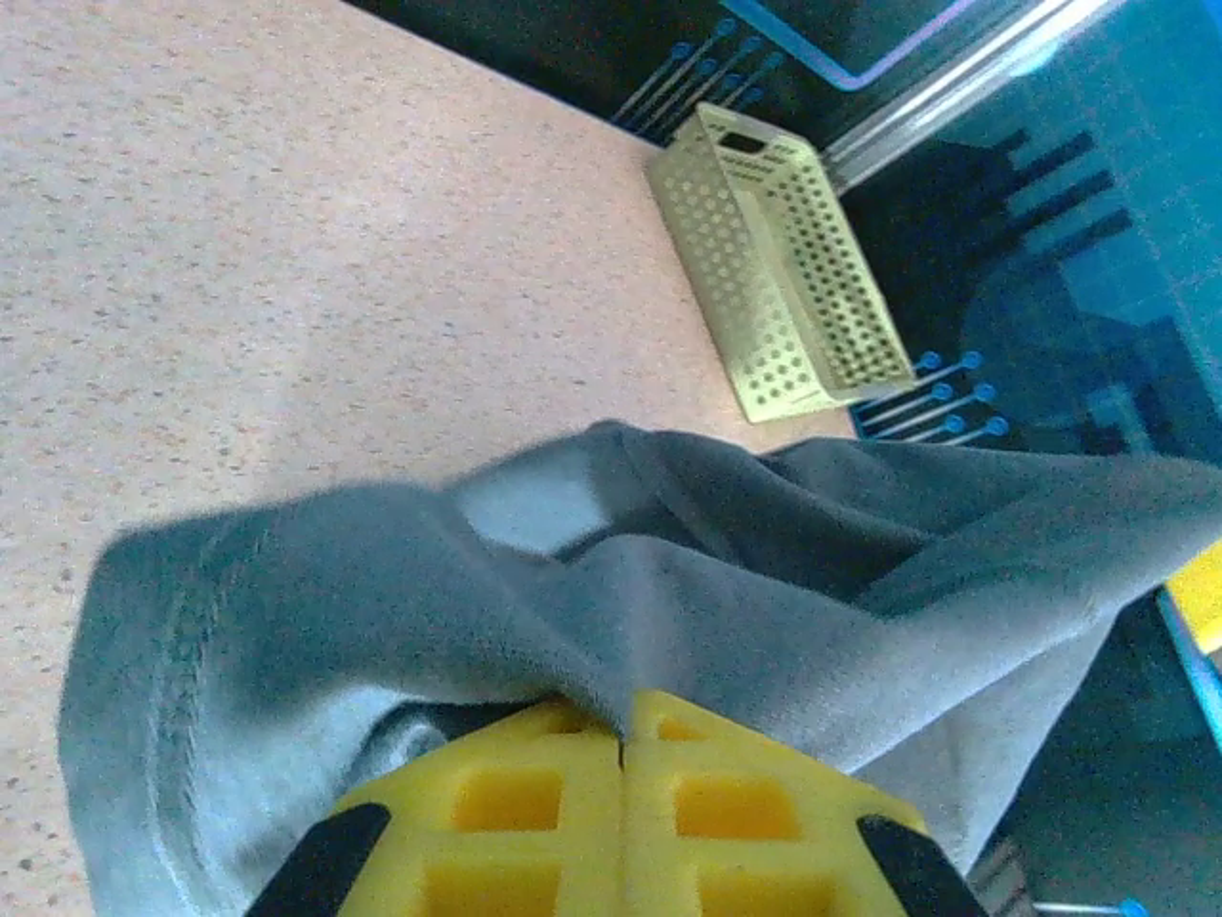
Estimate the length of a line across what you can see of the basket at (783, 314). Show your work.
Physical span ≈ 29.7 cm
Opposite edges: (705, 104), (835, 406)
Apparent span = √((835 − 705)² + (406 − 104)²) = 329 px
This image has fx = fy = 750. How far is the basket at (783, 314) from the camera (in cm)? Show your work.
Depth = focal length × physical span / apparent span = 750 × 29.7 / 329 = 67.7 cm
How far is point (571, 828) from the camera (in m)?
0.062
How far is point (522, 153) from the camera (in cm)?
59.7
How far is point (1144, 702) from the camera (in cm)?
64.3
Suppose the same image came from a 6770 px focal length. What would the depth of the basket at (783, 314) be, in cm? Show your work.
Depth = focal length × physical span / apparent span = 6770 × 29.7 / 329 = 611.2 cm
